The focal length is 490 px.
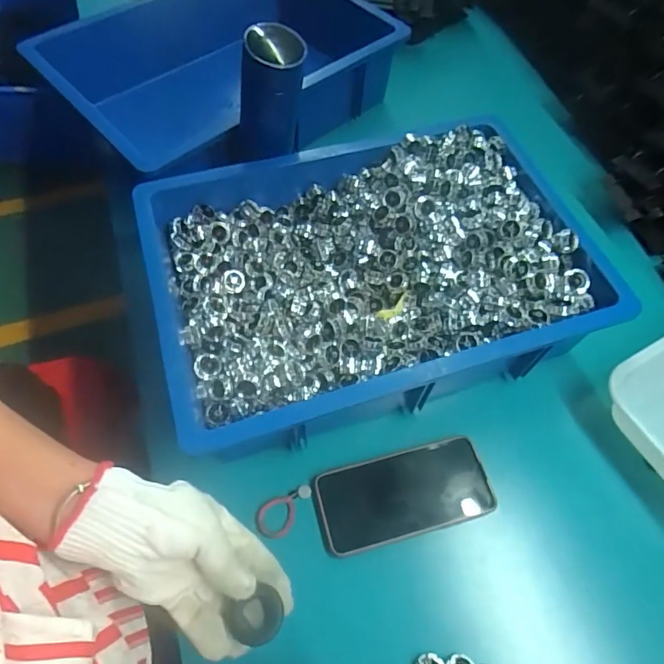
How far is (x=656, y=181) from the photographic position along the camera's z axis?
67.4 centimetres

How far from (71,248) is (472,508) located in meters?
1.620

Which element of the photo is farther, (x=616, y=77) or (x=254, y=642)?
(x=616, y=77)

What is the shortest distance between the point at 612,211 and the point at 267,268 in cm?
52.4

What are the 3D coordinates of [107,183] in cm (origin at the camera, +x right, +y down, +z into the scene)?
(-71.8, -47.6, 156.9)

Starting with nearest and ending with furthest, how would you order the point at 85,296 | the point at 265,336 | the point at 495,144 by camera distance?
1. the point at 265,336
2. the point at 495,144
3. the point at 85,296

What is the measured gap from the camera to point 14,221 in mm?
1705

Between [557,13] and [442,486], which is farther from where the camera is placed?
[557,13]

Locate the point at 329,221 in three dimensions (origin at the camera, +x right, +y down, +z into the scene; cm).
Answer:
(-0.2, -14.1, 62.1)

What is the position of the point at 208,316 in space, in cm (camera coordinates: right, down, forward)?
(-12.3, -1.5, 48.5)

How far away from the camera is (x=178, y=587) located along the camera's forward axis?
336 mm

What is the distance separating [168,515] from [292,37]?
49.2 centimetres

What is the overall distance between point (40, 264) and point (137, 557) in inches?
66.65

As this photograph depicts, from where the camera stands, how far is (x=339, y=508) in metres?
0.474

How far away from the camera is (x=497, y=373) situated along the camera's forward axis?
570mm

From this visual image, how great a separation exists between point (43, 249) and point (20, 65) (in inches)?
27.33

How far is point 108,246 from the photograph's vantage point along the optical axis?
5.282ft

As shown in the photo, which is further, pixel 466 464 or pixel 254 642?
pixel 466 464

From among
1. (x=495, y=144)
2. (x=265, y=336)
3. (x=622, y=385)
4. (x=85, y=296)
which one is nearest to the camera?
(x=265, y=336)

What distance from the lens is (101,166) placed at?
1578 mm

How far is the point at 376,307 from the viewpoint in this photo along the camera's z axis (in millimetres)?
567

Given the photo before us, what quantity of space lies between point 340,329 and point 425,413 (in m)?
0.146

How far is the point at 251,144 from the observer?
2.001ft
